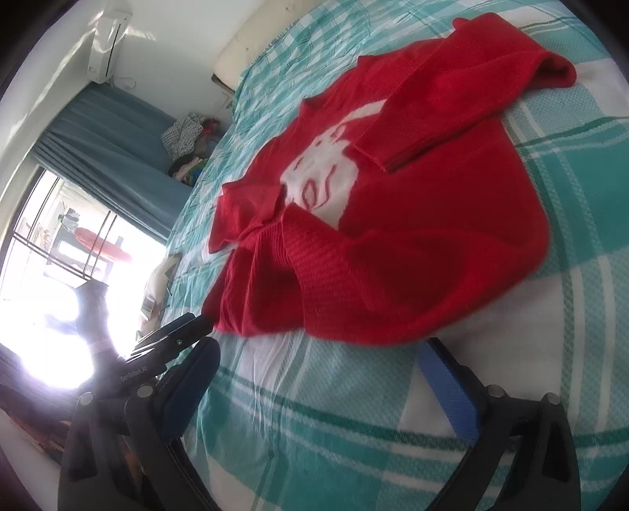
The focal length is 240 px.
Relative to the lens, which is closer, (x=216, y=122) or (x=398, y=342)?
(x=398, y=342)

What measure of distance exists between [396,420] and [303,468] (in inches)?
2.93

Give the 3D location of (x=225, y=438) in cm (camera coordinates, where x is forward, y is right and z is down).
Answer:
(17.9, -8.7, 15.9)

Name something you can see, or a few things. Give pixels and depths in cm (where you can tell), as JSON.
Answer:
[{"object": "white air conditioner", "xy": [104, 43]}, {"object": "blue-grey curtain", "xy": [110, 137]}, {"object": "bright window", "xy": [51, 251]}, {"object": "teal-and-white checked cover", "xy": [354, 424], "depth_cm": 10.8}]

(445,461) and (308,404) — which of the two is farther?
(308,404)

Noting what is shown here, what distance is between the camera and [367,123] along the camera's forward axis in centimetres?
20.6

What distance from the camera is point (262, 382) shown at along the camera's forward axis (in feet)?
0.575

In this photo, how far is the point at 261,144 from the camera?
1.505 feet

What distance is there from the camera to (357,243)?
111 mm

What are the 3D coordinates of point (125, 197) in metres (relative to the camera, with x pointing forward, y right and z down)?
(1.468, -1.587, -0.608)

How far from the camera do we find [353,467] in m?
0.095

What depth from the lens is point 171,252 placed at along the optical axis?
924 millimetres

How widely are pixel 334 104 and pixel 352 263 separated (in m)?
0.289

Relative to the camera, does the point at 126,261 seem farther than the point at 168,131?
Yes

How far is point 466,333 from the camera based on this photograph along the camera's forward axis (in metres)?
0.090

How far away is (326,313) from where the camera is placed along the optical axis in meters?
0.133

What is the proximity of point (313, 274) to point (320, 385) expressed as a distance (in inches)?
2.64

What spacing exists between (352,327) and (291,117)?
43.4cm
